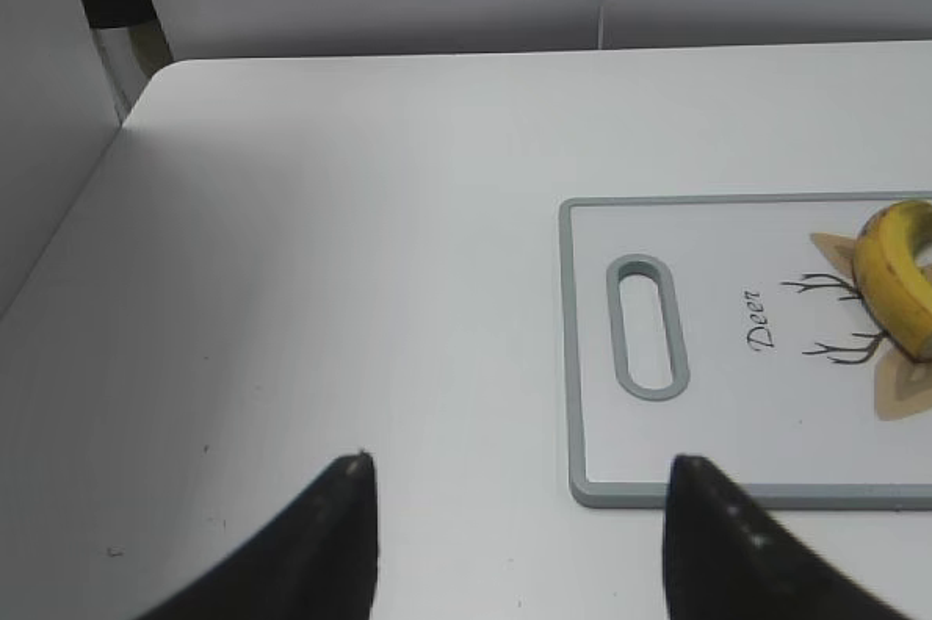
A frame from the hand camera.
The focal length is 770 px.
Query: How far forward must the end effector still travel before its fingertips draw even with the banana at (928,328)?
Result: around 11 in
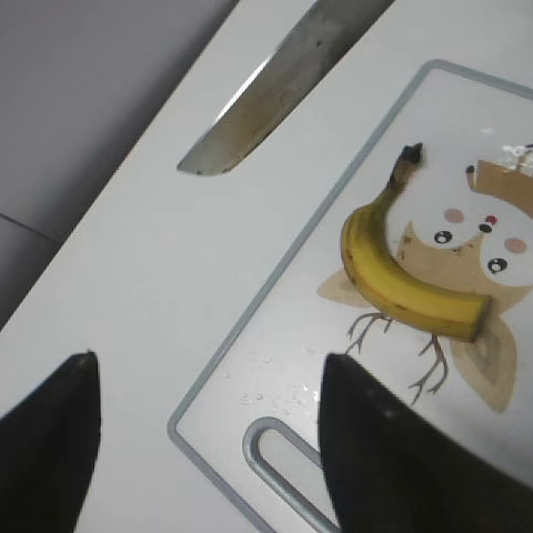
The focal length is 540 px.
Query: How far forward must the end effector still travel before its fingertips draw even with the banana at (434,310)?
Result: around 8 in
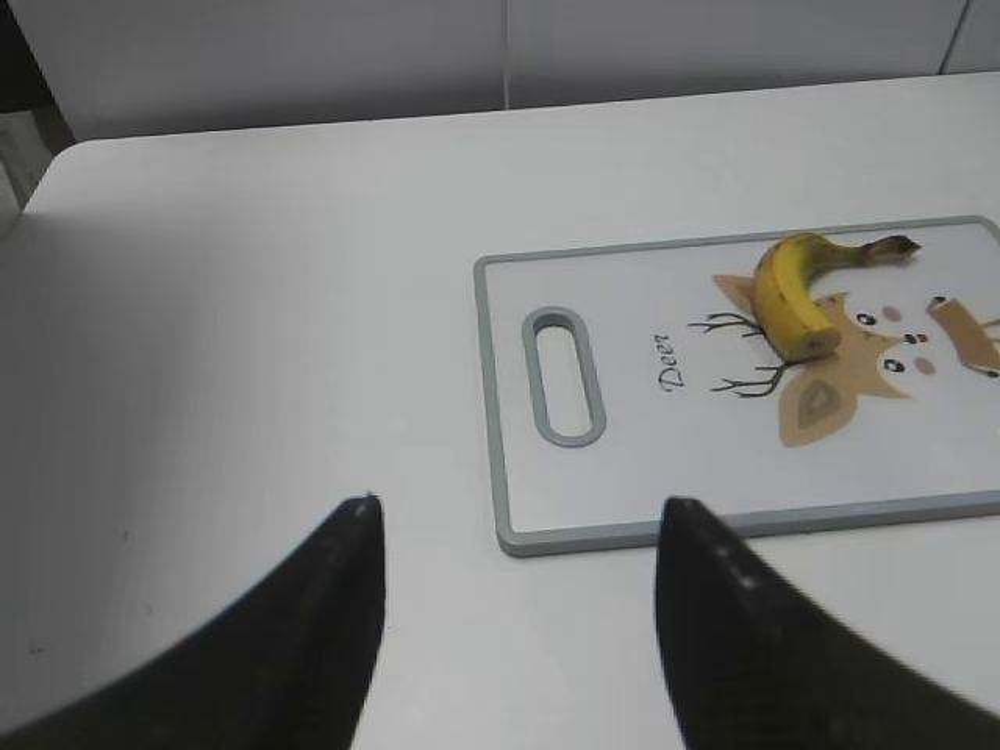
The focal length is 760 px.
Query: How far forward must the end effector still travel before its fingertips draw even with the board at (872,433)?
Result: around 11 in
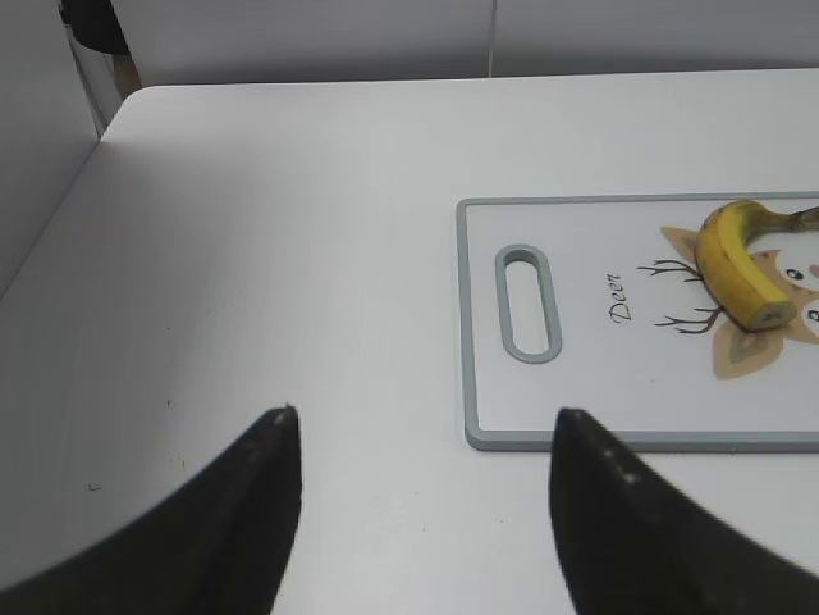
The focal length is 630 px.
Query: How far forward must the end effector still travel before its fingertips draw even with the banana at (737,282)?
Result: around 12 in
